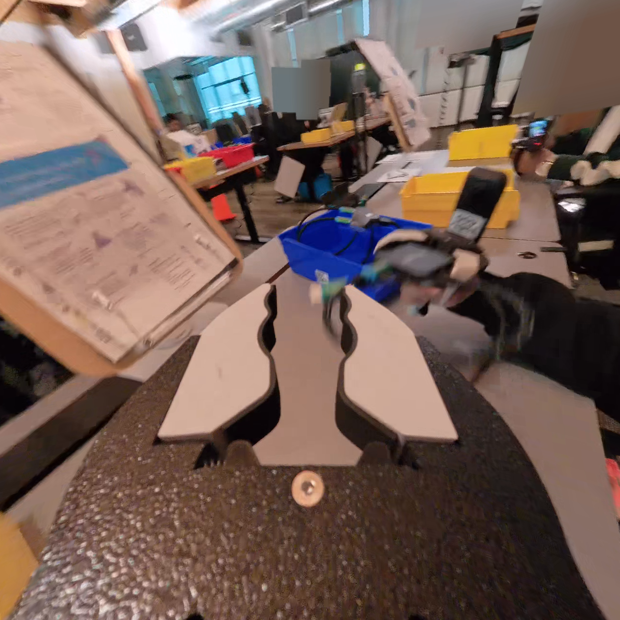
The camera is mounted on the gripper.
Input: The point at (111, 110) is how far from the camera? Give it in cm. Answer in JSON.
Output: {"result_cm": 44}
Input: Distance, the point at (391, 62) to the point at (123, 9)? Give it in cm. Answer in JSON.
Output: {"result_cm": 550}
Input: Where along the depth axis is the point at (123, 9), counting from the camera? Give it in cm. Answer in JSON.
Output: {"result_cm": 393}
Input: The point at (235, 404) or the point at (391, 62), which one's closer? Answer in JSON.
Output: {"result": "point at (235, 404)"}
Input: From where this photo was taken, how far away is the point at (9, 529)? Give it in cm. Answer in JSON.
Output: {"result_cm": 29}
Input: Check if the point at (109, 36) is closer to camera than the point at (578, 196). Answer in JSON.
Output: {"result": false}
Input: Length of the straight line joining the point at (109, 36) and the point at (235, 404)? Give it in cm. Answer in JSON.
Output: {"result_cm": 803}
